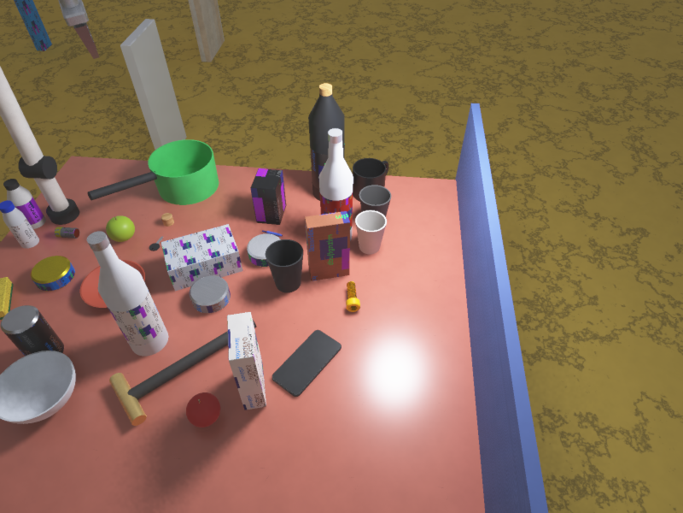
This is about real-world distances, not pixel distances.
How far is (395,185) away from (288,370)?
2.096ft

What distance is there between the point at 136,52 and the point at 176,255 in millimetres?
1623

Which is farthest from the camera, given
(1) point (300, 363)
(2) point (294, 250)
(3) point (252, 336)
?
(2) point (294, 250)

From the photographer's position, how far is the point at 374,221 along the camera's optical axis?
3.870 ft

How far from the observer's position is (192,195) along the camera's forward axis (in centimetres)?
129.5

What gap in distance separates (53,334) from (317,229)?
562mm

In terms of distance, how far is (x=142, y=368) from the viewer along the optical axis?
0.974 m

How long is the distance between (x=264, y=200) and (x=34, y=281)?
0.544 metres

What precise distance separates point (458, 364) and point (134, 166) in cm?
107.3

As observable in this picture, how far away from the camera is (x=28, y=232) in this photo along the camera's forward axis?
1181 mm

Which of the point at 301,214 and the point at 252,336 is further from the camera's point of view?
the point at 301,214

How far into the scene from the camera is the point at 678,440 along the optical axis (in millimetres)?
1654

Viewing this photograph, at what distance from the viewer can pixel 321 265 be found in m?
1.095

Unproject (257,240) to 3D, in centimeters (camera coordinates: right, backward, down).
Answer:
(-20.2, -116.9, -3.8)

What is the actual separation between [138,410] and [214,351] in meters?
0.174

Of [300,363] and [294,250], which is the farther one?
[294,250]

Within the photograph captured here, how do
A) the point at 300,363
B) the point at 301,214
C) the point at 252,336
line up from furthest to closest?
the point at 301,214, the point at 300,363, the point at 252,336

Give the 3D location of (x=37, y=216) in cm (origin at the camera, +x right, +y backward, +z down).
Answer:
(-77.3, -124.1, -10.1)

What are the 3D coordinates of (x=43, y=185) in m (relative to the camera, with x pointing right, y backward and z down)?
(-0.724, -1.183, -0.171)

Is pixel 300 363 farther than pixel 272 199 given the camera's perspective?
No

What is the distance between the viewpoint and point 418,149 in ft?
9.271

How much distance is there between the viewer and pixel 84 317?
1.059 m

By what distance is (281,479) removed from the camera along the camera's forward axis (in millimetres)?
827
